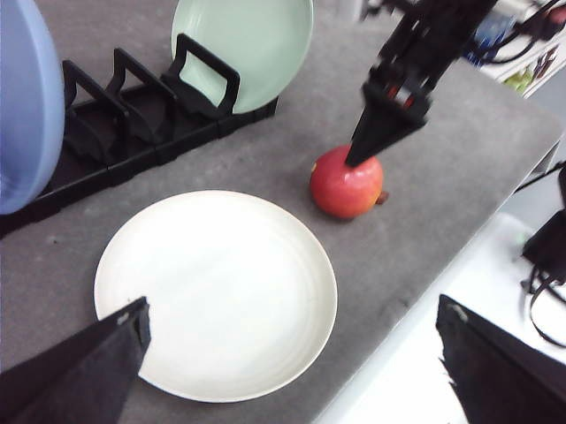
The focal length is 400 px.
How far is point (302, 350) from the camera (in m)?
0.336
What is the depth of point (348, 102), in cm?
64.7
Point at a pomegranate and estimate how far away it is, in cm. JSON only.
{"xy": [345, 190], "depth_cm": 42.4}
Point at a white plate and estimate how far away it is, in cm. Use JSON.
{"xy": [234, 277], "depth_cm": 37.6}
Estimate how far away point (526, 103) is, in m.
0.814
